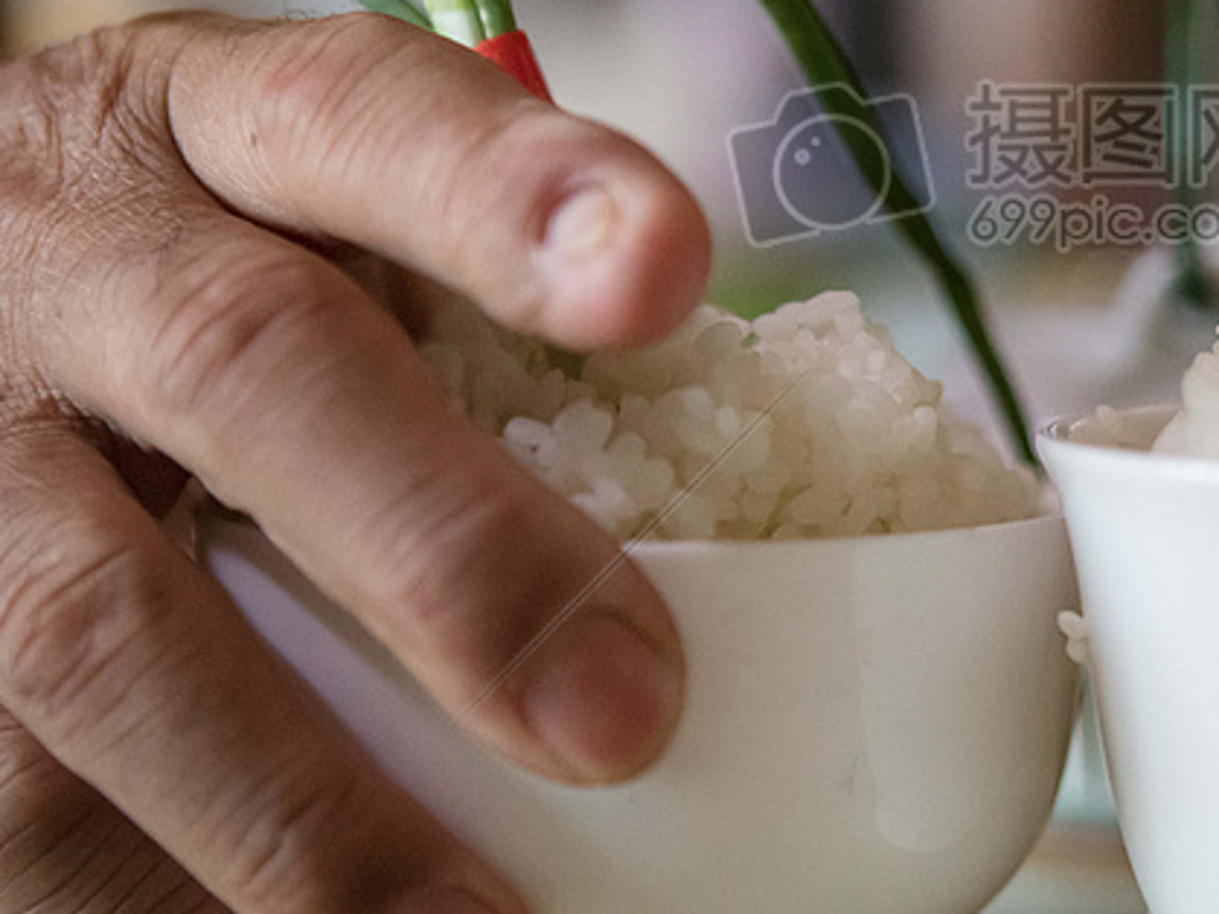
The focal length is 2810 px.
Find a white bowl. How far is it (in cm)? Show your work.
Position in the image: (769, 743)
Opposite edges: (368, 743), (1066, 734)
Size in the image = √((1066 − 368)² + (743 − 734)²) = 698 px
Actual size ≈ 7.5 cm
Depth = focal length × actual size / size in the image = 2810 × 7.5 / 698 = 30.2 cm
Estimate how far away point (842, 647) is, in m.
0.298
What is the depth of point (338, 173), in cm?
29.2
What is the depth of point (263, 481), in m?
0.287
